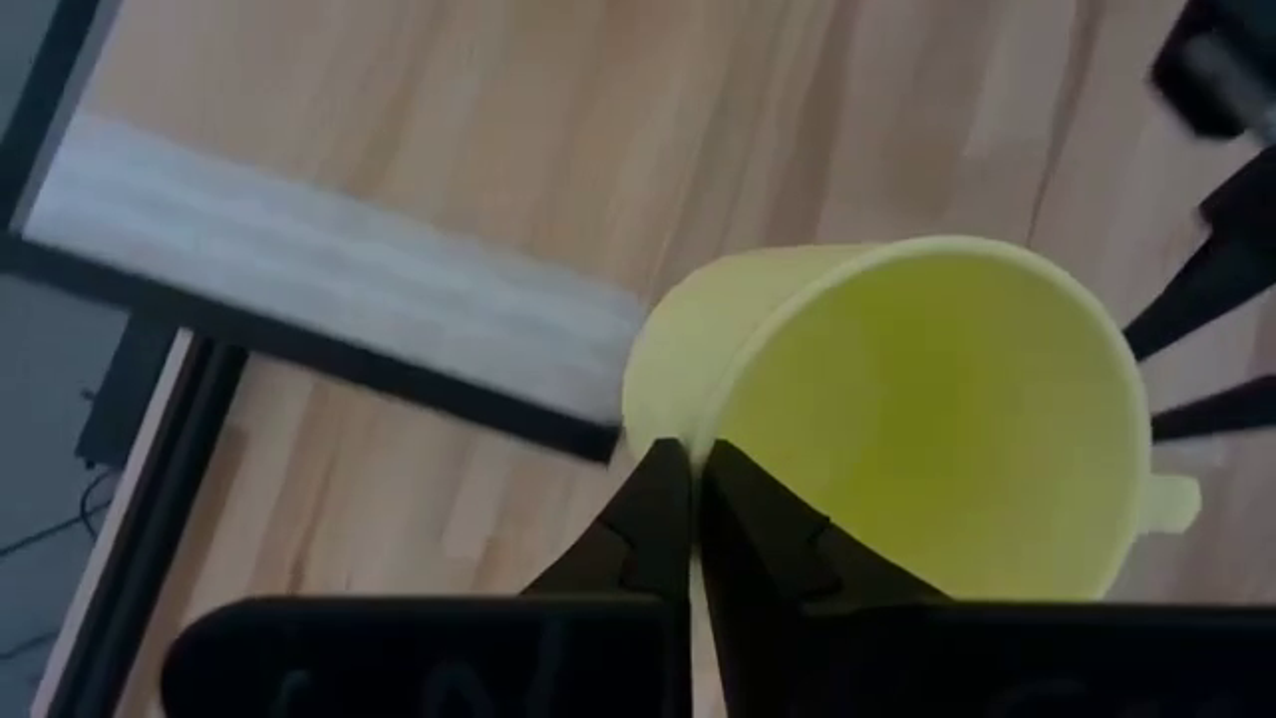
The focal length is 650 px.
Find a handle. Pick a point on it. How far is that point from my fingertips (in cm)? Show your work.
Where the fingertips would meet: at (702, 478), depth: about 11.0 cm
Handle: at (1171, 491), depth: about 12.3 cm
Ahead = object depth - fingertip depth = 12.3 - 11.0 = 1.3 cm
Right of the fingertips: about 9.2 cm
Down from the fingertips: about 0.5 cm
Distance = sqrt(ahead^2 + right^2 + down^2) = sqrt(1.3^2 + 9.2^2 + 0.5^2) = 9.3 cm
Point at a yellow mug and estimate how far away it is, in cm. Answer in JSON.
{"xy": [910, 367], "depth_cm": 15.3}
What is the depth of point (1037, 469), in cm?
13.3
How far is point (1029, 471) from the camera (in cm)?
13.4
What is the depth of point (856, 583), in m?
0.060
